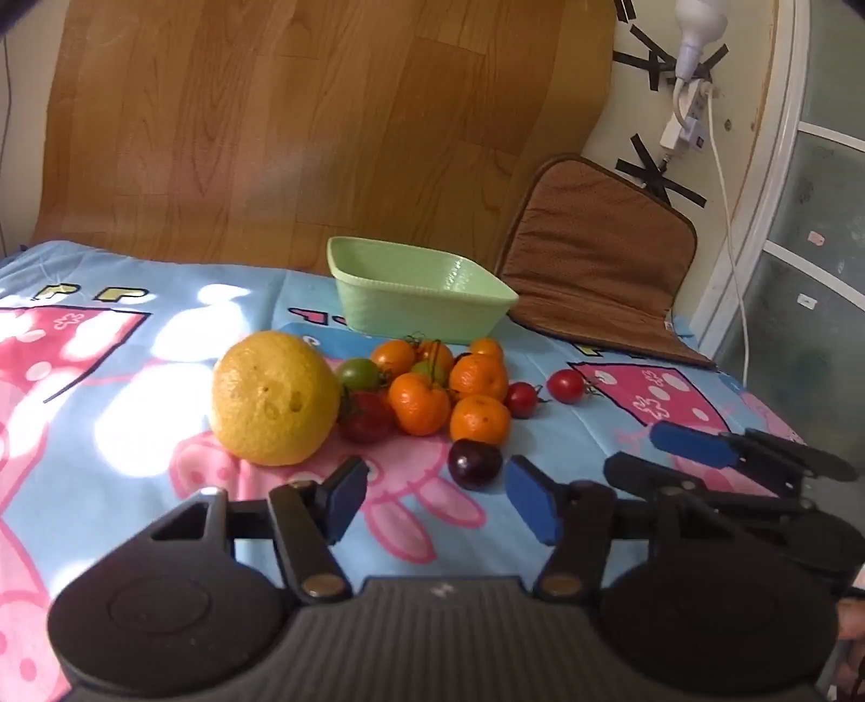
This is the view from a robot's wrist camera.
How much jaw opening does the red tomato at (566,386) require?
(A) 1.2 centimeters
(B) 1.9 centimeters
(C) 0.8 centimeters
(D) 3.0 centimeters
(D) 3.0 centimeters

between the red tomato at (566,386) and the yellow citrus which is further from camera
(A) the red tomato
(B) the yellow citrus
(A) the red tomato

